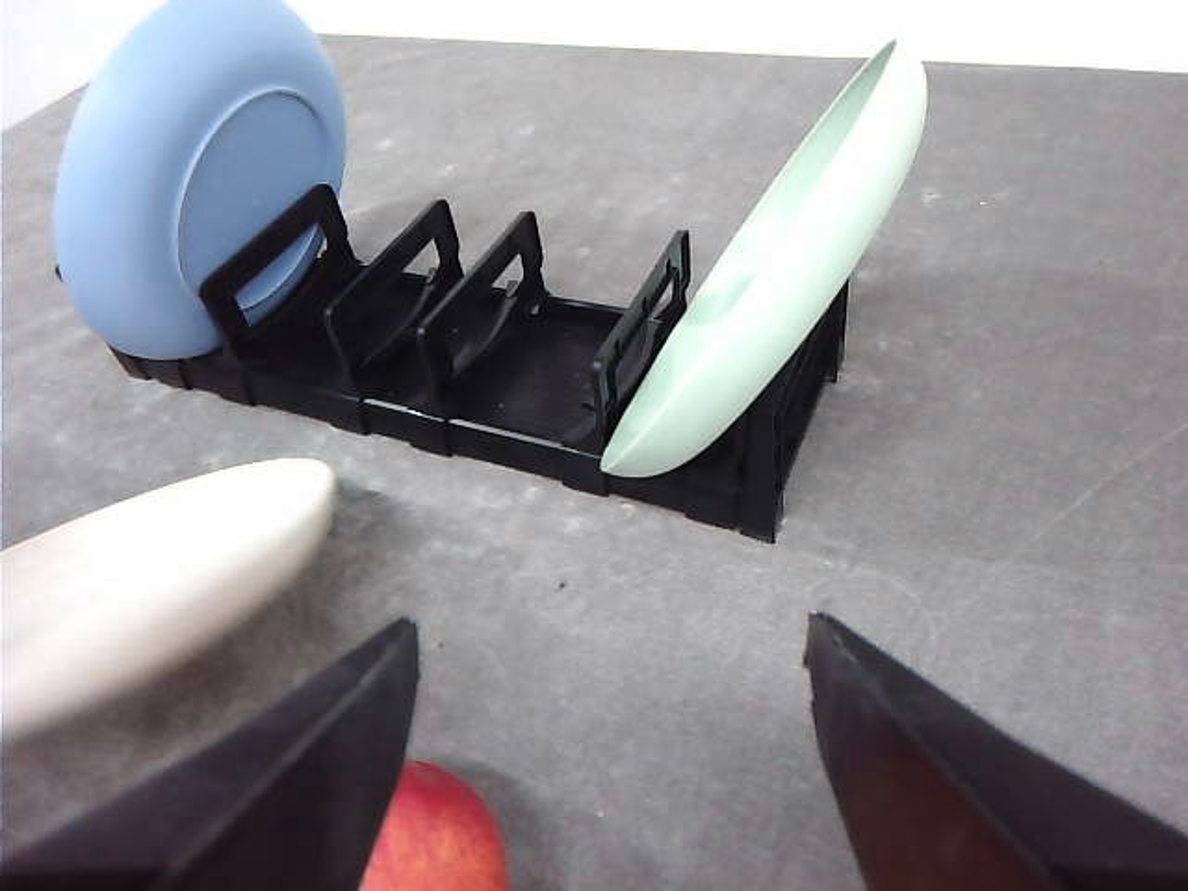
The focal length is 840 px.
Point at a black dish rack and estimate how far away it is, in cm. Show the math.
Location: (516, 375)
Edge pixels: (451, 454), (512, 221)
Size in the image = sqrt((512 - 451)^2 + (454 - 221)^2) = 241 px
Actual size: about 12.0 cm
Distance from the camera = focal length * actual size / size in the image = 840 * 12.0 / 241 = 41.8 cm
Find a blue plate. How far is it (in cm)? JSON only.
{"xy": [208, 121], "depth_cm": 37.4}
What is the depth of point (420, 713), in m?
0.326
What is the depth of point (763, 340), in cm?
25.4
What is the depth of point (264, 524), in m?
0.339
